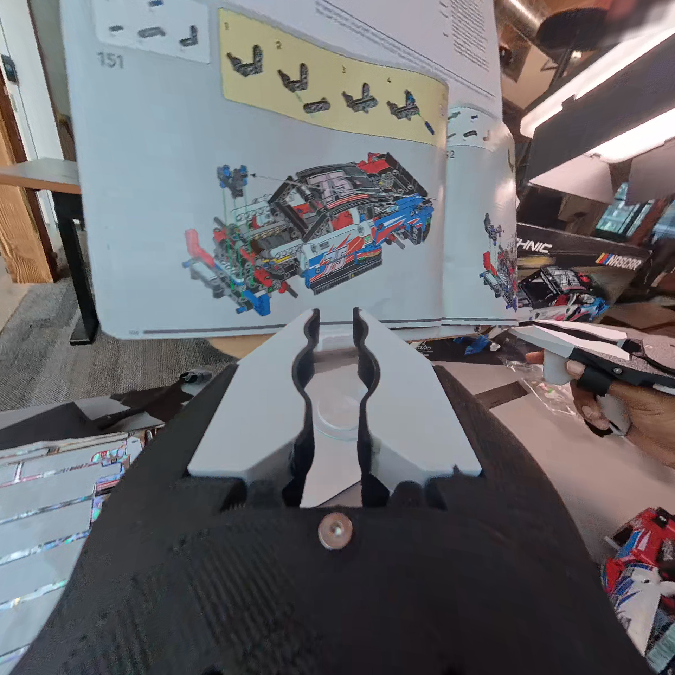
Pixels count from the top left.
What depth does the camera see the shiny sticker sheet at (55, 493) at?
0.21 m
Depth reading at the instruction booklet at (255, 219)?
0.19 m
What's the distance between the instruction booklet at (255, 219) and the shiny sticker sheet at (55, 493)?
0.25 m
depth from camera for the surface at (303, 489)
0.27 m
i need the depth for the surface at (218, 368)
1.44 m
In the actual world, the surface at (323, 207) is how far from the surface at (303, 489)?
0.25 m
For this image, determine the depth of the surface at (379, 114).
0.21 m
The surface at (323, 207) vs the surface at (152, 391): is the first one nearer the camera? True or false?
True
